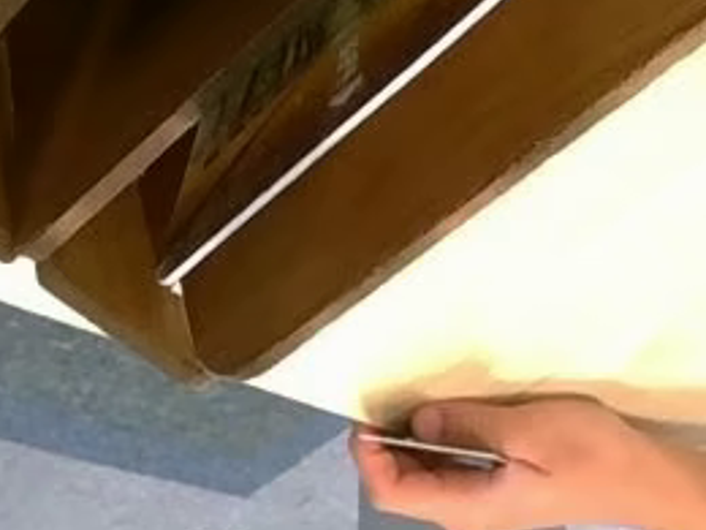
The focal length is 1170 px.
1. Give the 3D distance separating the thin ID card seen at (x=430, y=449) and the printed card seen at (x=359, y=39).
0.362m
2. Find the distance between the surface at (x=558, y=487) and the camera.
0.465m
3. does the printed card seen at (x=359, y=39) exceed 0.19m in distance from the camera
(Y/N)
N
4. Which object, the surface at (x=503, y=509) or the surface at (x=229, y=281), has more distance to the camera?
the surface at (x=503, y=509)
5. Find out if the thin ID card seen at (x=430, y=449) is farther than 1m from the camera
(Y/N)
N
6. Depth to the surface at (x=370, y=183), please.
0.162m
